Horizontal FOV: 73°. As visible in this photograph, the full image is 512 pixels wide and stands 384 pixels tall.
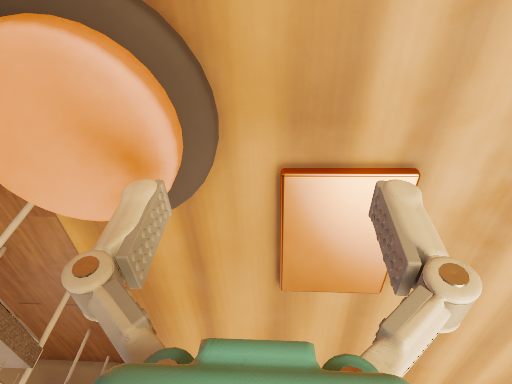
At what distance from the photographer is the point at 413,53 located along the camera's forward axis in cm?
11.9

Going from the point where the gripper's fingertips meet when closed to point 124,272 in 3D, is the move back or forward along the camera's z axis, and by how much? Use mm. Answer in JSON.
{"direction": "back", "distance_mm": 24}

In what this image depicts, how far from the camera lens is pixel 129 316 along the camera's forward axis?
0.259ft

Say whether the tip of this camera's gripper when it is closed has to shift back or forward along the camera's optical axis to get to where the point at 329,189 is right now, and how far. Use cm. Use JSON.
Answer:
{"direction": "forward", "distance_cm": 3.3}

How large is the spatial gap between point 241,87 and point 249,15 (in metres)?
0.025

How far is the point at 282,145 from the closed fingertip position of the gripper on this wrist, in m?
0.035

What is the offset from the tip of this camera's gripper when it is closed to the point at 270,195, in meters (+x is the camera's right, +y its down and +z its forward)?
(0.003, 0.001, 0.046)

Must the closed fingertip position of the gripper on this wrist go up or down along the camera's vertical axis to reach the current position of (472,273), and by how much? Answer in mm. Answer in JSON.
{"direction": "down", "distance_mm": 18}

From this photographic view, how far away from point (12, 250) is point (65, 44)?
188.9cm

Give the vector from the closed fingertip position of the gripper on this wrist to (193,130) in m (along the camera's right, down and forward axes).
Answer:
(-0.028, -0.025, 0.013)

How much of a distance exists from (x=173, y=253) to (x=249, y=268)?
1.78 inches

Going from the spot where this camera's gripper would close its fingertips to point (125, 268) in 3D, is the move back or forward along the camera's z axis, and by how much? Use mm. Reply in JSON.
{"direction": "back", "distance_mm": 25}

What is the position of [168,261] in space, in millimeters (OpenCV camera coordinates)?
(-52, 41, 204)

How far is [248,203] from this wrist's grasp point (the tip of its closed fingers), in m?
0.051

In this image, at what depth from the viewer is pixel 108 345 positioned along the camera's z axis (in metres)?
2.220

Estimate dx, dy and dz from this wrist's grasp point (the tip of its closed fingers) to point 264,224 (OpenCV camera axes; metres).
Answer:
(0.000, 0.016, 0.059)

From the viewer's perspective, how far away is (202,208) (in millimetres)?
174

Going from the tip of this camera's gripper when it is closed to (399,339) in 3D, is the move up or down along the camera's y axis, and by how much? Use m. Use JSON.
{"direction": "down", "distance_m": 0.030}

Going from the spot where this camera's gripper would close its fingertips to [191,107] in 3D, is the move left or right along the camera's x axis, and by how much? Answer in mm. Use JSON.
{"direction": "left", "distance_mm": 28}

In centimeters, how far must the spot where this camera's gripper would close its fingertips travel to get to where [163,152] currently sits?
4.1
